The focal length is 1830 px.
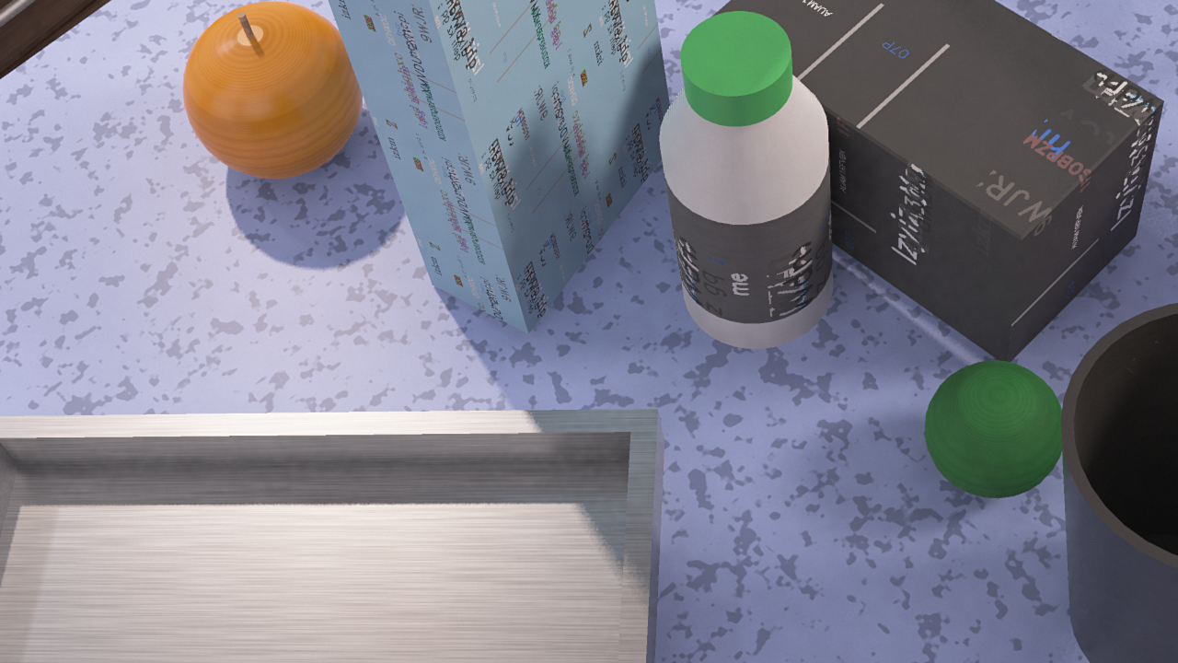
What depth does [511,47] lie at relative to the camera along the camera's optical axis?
503 millimetres

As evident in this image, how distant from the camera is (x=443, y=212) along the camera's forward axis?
0.554m

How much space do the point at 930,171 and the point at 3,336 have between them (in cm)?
31.5

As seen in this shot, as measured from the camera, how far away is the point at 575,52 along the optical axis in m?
0.536

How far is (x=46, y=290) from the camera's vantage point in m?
0.626

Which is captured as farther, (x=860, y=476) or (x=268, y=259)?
(x=268, y=259)

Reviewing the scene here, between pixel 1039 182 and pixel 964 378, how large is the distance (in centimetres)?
5.9

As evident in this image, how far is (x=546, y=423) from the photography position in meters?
0.548

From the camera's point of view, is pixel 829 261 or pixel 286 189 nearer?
pixel 829 261

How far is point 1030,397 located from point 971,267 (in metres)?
0.045

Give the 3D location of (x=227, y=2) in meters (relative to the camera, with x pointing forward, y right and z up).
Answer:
(0.688, -0.136, 0.124)

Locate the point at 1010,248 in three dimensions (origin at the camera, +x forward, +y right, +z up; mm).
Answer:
(511, 118, 23)

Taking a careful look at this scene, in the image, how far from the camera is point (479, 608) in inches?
21.19

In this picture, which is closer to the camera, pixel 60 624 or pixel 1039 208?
pixel 1039 208

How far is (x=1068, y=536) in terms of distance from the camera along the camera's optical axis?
1.518 feet

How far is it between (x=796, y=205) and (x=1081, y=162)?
0.265ft

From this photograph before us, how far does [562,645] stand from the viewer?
52.8 cm
